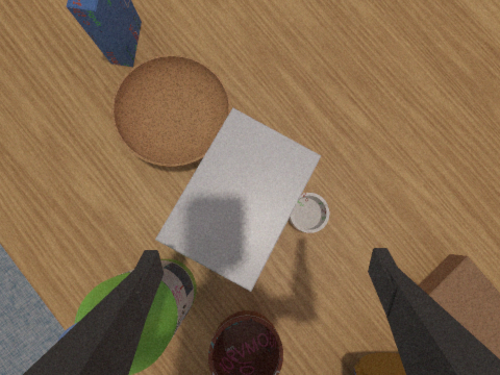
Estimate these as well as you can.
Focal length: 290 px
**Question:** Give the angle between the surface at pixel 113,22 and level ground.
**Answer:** Around 90°

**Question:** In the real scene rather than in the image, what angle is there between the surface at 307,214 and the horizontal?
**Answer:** Around 0°

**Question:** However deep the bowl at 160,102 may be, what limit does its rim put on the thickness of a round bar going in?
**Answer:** Around 3.9 inches

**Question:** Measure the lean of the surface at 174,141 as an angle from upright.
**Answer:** Around 90°

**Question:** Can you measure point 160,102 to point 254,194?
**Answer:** Around 6.0 inches

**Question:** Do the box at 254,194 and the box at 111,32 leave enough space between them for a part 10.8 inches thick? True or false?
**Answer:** False

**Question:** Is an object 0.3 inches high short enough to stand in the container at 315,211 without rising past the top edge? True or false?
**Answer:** True

